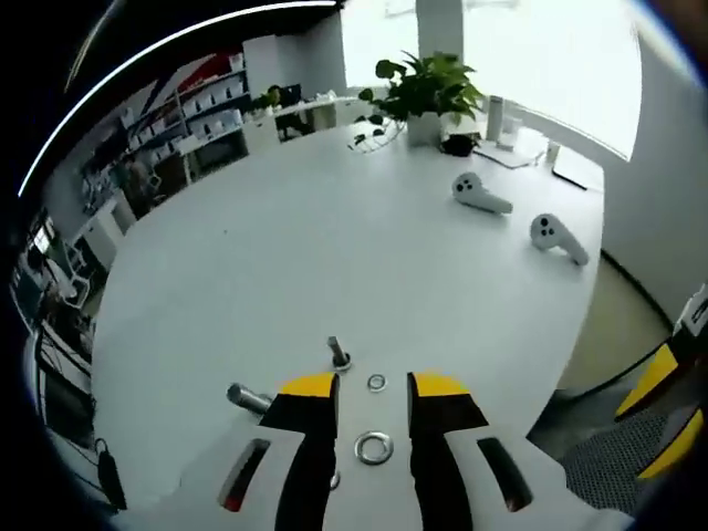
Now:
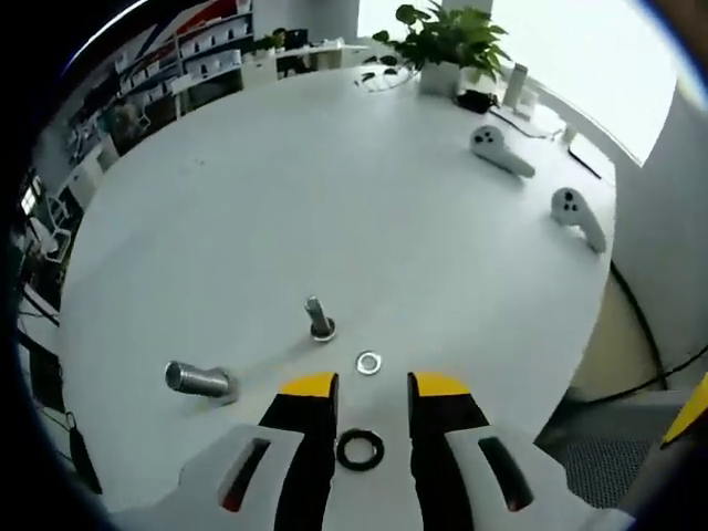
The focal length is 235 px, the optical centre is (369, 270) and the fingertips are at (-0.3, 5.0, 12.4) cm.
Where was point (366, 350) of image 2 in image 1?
[376, 374]
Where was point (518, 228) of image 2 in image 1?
[499, 261]
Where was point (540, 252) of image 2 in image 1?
[521, 278]
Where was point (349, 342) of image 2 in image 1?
[362, 369]
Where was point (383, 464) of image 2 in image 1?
[391, 460]
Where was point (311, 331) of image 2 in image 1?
[333, 362]
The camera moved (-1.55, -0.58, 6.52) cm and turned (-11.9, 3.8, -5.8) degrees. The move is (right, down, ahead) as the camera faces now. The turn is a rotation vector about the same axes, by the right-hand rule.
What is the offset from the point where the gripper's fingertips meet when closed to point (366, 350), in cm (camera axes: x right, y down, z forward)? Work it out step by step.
Match in image 1: (376, 374)
Lens distortion: too large to triangulate
Depth by eye ≈ 17.7 cm
Right of the camera ≈ -0.2 cm
Down from the camera ≈ 6.3 cm
Offset = (right, down, depth) − fingertips = (-0.2, 6.3, 17.7) − (-0.3, 5.0, 12.4) = (0.1, 1.3, 5.3) cm
Between the fingers? no
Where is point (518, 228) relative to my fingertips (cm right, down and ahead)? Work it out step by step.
Match in image 1: (499, 261)
Lens distortion: too large to triangulate
Depth by eye ≈ 26.2 cm
Right of the camera ≈ 19.6 cm
Down from the camera ≈ -5.5 cm
Offset = (right, down, depth) − fingertips = (19.6, -5.5, 26.2) − (-0.3, 5.0, 12.4) = (19.9, -10.5, 13.8) cm
Between the fingers? no
